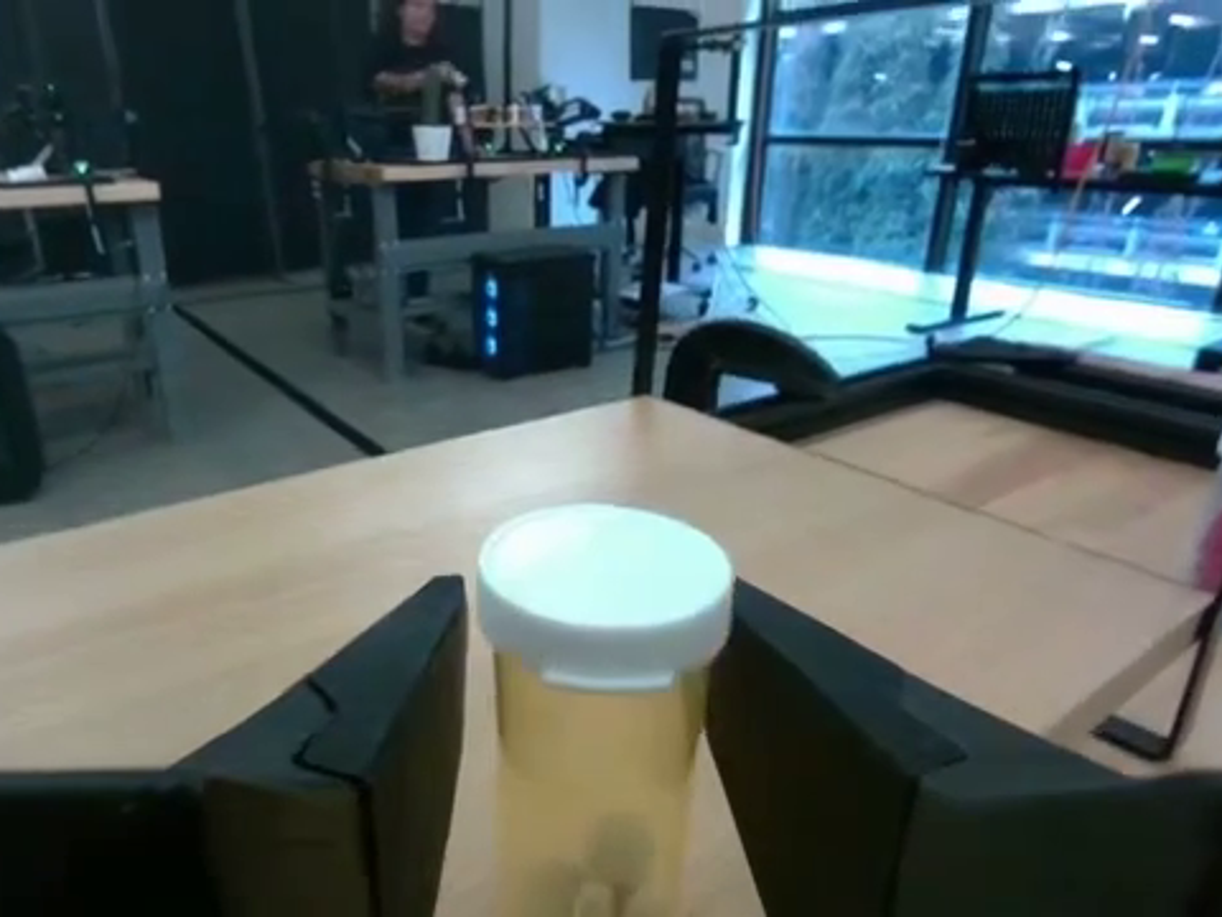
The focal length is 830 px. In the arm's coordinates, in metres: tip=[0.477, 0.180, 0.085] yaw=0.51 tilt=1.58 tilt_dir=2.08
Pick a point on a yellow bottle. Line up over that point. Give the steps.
Yellow bottle: pixel (599, 689)
Where the gripper would land: (556, 864)
Offset right in the picture ~ 0.000 m
Offset up in the picture ~ -0.024 m (measured parallel to the ground, though from here the point appears above the landing spot)
Picture right, in the arm's axes = (cos(yaw), sin(yaw)) = (cos(0.51), sin(0.51)) = (0.873, 0.488)
Picture up, in the arm's axes = (-sin(yaw), cos(yaw)) = (-0.488, 0.873)
Move = offset right * picture right + offset up * picture up = 0.000 * (0.873, 0.488) + (-0.024) * (-0.488, 0.873) = (0.012, -0.021) m
New position = tip + move = (0.477, 0.180) + (0.012, -0.021) = (0.489, 0.159) m
Distance to move = sqrt(0.012**2 + (-0.021)**2) = 0.024 m
Lined up already (within 0.02 m)? 0.024 >= 0.02, so no
